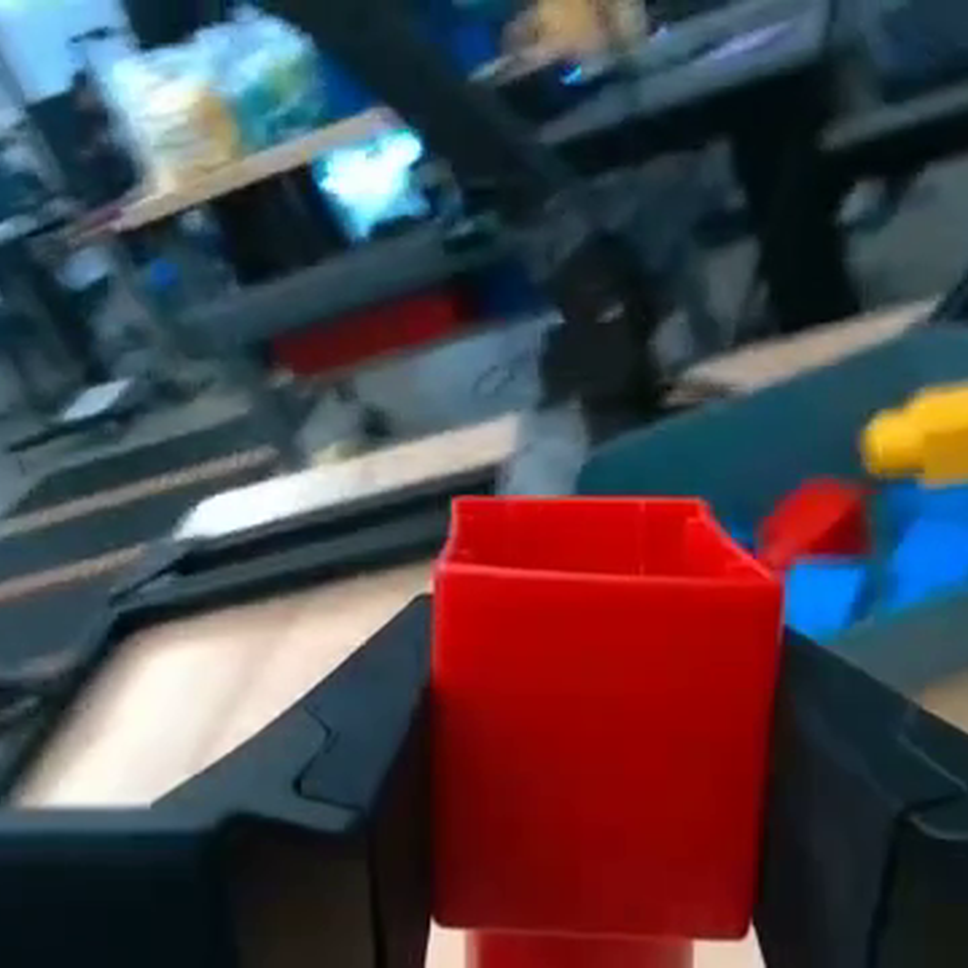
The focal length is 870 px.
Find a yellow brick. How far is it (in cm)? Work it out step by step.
Position in the image: (945, 442)
Endpoints: (937, 389), (945, 485)
Size in pixels = √((945 - 937)² + (485 - 389)²) = 96 px
Physical size ≈ 4.2 cm
Distance from the camera = focal length · physical size / size in pixels = 870 · 4.2 / 96 = 38.1 cm
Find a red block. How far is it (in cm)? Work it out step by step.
Position in the image: (813, 525)
Endpoints: (759, 533), (865, 510)
Size in pixels = √((865 - 759)² + (533 - 510)²) = 108 px
Physical size ≈ 4.7 cm
Distance from the camera = focal length · physical size / size in pixels = 870 · 4.7 / 108 = 37.9 cm
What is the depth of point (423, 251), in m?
2.003
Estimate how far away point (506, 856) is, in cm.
8.1
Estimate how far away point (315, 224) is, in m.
2.500
